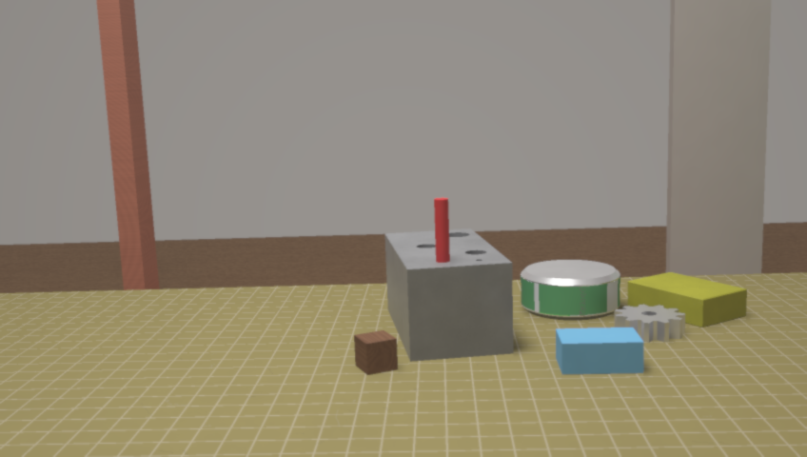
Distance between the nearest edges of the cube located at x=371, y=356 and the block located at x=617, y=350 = 11.4 cm
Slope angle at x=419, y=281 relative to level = 90°
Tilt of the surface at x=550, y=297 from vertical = 0°
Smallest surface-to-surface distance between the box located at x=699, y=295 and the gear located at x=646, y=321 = 1.4 cm
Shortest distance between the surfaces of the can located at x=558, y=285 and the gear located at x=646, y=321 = 2.2 cm
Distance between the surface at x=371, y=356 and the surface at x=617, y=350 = 16.9 cm
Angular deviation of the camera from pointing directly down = 80°
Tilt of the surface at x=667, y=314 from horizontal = 1°
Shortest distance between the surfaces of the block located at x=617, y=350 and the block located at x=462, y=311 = 3.3 cm
